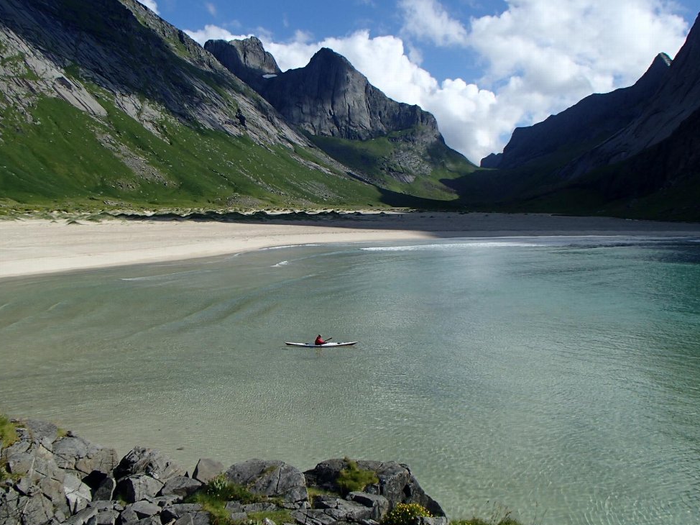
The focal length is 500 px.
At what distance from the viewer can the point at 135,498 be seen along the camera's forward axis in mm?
12711

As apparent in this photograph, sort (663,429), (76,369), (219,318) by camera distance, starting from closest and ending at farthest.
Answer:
(663,429) → (76,369) → (219,318)

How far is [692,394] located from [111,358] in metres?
29.0

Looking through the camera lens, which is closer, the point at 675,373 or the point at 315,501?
the point at 315,501

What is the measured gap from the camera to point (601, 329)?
3492 centimetres

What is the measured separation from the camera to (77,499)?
1258cm

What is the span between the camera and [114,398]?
21.9 m

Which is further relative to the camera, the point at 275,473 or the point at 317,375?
the point at 317,375

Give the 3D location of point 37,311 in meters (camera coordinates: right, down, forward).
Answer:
(-22.64, 3.51, 36.29)

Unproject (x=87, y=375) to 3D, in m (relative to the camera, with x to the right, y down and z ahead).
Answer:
(-12.57, 5.40, 24.07)

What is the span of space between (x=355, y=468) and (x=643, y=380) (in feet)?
60.5

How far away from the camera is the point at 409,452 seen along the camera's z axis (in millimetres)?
18268

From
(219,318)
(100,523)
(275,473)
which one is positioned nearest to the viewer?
(100,523)

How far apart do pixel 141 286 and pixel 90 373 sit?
75.1 feet

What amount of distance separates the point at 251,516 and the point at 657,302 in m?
42.0

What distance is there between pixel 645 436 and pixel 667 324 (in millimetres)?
19355

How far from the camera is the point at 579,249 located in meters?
79.9

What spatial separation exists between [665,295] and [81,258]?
61.9 metres

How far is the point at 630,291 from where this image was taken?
47217 millimetres

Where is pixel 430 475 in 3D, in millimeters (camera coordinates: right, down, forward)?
(2659, 7035, 16923)

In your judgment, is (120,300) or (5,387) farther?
(120,300)

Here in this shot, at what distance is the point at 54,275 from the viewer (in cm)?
5007

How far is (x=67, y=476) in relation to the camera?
13.1 metres
